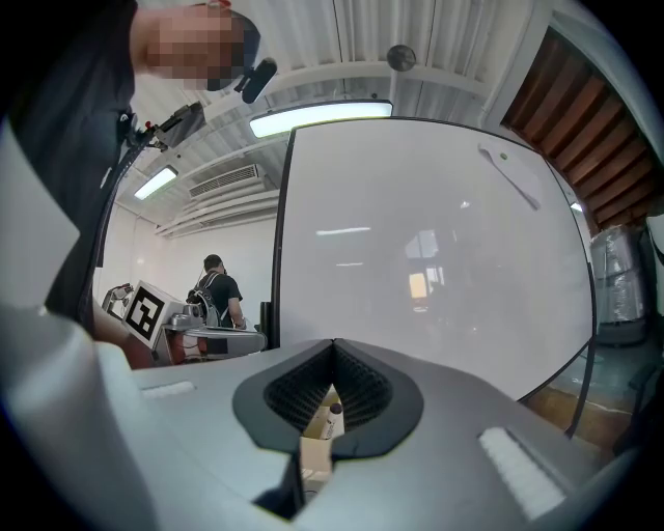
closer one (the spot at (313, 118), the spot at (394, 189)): the spot at (394, 189)
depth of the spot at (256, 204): 90.9 inches
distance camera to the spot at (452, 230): 11.5 inches
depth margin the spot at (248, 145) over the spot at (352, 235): 48.4 inches
